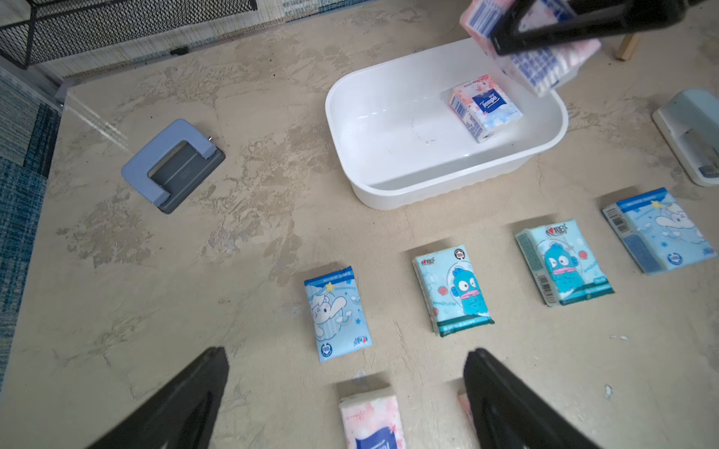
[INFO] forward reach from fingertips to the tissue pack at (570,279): 12.2 cm
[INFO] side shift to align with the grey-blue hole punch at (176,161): 22.3 cm to the left
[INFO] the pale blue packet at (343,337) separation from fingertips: 14.4 cm
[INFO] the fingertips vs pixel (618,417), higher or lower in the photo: higher
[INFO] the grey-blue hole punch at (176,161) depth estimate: 32.9 cm
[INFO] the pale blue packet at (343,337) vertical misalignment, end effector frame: 10.7 cm down
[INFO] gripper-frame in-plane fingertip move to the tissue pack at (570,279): 20.7 cm to the right, 6.6 cm down
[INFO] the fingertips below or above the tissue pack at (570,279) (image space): below
